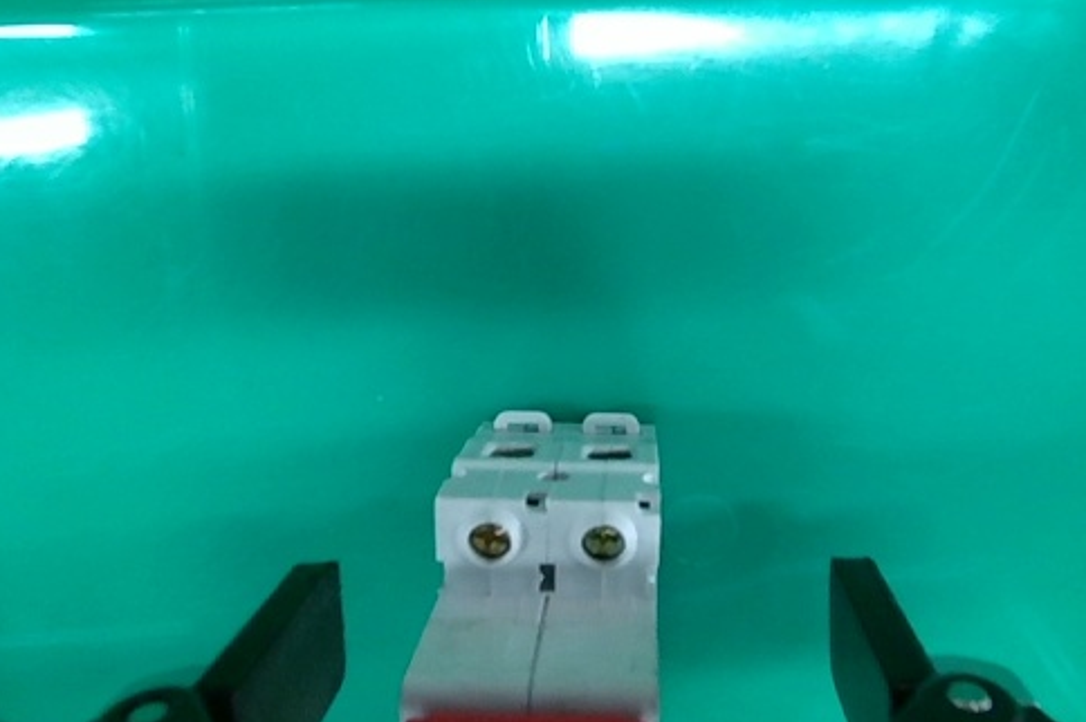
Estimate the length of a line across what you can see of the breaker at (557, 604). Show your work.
Actual size ≈ 3.4 cm
Opposite edges: (435, 603), (655, 606)
Size in pixels = √((655 − 435)² + (606 − 603)²) = 220 px
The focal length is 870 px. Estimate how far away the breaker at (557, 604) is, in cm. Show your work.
Depth = focal length × actual size ÷ size in pixels = 870 × 3.4 ÷ 220 = 13.4 cm
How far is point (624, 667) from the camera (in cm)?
12.3
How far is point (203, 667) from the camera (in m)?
0.183
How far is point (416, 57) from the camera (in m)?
0.162
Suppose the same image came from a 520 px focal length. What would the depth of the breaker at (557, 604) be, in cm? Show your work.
Depth = focal length × actual size ÷ size in pixels = 520 × 3.4 ÷ 220 = 8.0 cm
